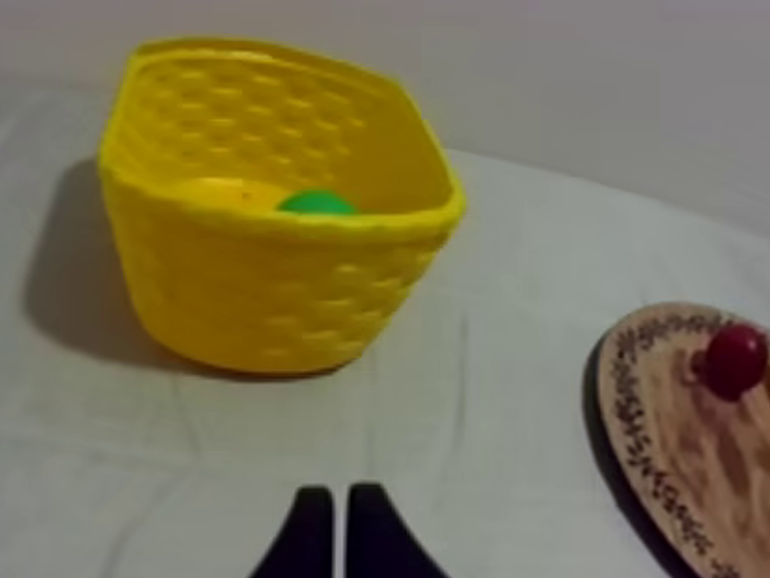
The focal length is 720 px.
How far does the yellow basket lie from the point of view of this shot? ~20.2 in
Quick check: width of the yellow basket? ~6.7 in
